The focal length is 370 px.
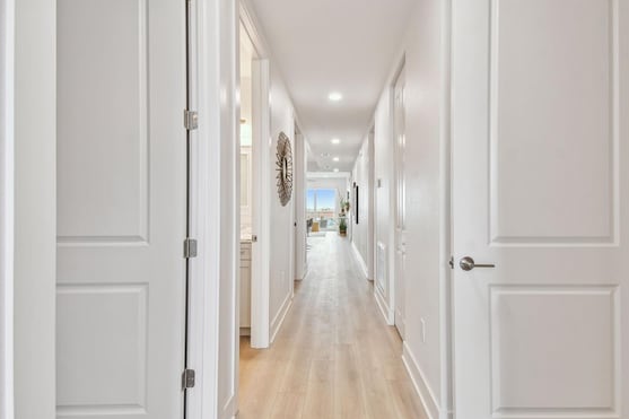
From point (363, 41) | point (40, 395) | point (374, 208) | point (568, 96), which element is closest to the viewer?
point (40, 395)

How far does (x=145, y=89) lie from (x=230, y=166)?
0.54 m

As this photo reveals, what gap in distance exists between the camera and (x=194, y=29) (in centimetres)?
167

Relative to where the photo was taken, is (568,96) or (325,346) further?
(325,346)

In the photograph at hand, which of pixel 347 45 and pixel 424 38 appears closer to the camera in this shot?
pixel 424 38

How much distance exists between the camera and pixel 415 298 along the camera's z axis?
7.91 ft

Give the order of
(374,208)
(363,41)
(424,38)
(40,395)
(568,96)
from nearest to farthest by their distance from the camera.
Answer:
(40,395) < (568,96) < (424,38) < (363,41) < (374,208)

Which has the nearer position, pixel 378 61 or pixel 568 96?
pixel 568 96

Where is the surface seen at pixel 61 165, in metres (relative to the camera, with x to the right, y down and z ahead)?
(-1.08, -0.19, 1.62)

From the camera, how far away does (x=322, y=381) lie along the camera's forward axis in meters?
2.47

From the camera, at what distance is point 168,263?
1.64m

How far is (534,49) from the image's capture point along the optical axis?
4.96 feet

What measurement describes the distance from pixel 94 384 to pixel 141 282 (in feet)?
1.57

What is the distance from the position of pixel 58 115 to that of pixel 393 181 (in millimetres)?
2800

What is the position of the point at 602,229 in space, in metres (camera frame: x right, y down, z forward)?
(1.20, 0.08, 1.49)

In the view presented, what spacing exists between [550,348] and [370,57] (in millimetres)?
2619

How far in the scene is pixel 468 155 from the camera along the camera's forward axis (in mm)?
1551

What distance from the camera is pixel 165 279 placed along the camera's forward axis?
164cm

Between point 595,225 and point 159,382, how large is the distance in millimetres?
1973

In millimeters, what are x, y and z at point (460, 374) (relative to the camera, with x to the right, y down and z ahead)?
(618, 697, 1548)

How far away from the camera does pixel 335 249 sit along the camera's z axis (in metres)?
10.2

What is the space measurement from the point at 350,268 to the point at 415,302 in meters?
4.73

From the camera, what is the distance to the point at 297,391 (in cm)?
233
